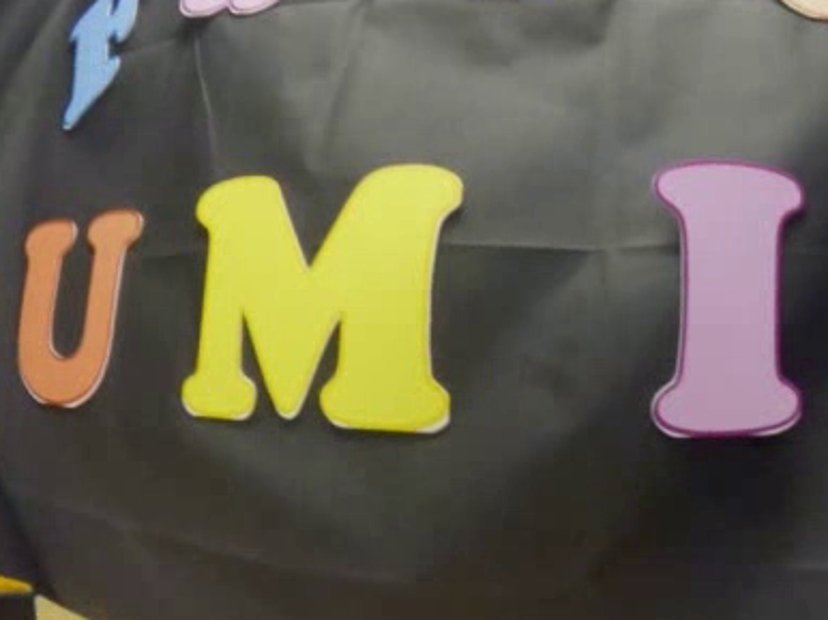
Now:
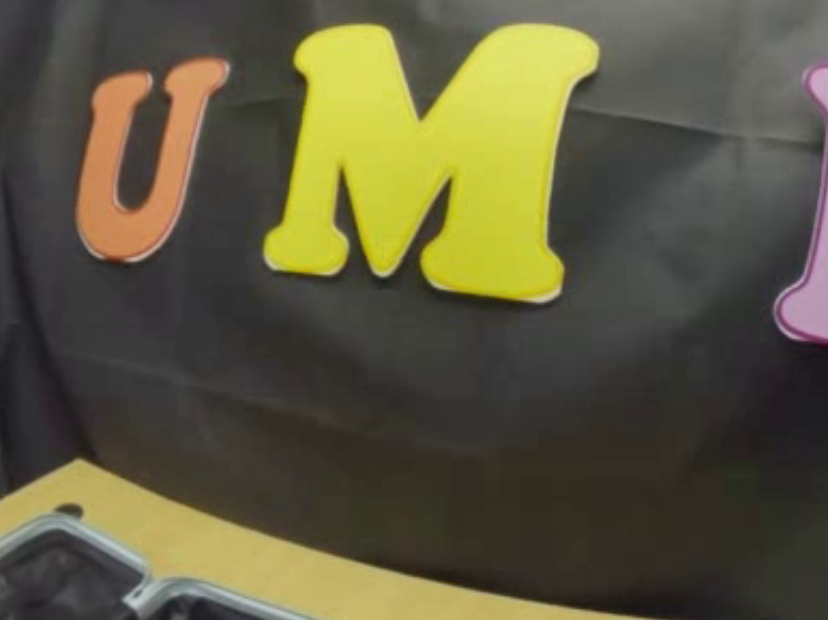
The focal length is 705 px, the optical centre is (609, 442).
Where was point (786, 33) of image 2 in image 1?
[639, 140]
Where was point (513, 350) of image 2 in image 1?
[415, 479]
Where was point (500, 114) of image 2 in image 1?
[379, 256]
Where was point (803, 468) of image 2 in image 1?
[714, 560]
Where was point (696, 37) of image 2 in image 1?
[553, 157]
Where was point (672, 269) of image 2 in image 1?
[550, 386]
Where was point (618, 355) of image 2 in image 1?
[517, 471]
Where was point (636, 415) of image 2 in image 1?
[542, 527]
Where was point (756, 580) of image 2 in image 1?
out of view
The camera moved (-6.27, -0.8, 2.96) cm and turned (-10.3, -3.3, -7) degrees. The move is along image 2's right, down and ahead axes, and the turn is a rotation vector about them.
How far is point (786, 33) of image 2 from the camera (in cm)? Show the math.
Match in image 1: (639, 140)
Lens distortion: too large to triangulate
Estimated depth ≈ 63.0 cm
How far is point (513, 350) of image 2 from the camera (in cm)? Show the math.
Match in image 1: (415, 479)
Lens distortion: too large to triangulate
Estimated depth ≈ 75.3 cm
